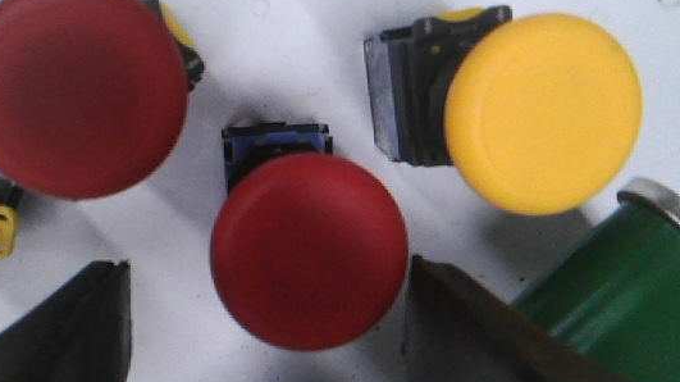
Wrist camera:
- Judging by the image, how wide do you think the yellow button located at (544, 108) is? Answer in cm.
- Approx. 3.8 centimetres
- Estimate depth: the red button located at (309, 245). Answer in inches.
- Approx. 4.6 inches
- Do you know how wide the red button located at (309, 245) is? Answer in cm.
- Approx. 3.7 centimetres
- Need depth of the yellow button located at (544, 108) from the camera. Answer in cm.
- Approx. 11.9 centimetres
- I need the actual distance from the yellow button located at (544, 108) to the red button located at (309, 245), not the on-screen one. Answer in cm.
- Approx. 5.1 centimetres
